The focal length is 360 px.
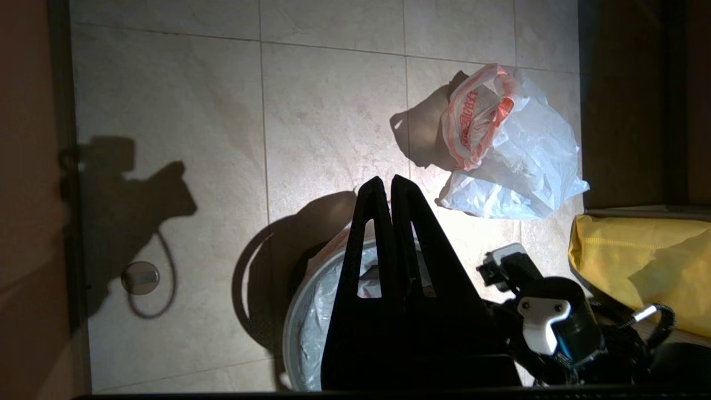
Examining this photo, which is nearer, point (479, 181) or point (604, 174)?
point (479, 181)

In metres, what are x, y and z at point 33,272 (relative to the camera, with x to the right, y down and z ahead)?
(-0.429, 0.093, 0.475)

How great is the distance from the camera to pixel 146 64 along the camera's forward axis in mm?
647

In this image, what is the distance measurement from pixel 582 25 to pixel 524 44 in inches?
8.29

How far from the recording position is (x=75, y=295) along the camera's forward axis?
0.578m

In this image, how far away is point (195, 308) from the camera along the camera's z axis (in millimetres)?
670

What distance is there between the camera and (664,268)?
0.768m

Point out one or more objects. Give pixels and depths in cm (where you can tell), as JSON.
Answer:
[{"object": "large yellow bag", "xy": [638, 266], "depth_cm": 81.5}, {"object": "bin", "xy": [303, 311]}, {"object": "full trash bag", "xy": [517, 166], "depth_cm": 58.6}]

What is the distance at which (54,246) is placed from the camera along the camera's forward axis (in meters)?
0.529

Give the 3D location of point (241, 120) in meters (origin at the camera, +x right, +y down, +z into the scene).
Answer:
(-0.220, -0.159, 0.696)

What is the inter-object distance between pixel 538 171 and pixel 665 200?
2.427 feet

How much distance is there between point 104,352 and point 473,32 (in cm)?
101.3

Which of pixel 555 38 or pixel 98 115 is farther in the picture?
pixel 555 38

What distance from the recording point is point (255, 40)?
705 millimetres

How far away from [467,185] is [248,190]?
1.504 feet

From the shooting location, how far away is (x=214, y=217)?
68.2 centimetres

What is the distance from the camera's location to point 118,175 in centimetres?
63.4
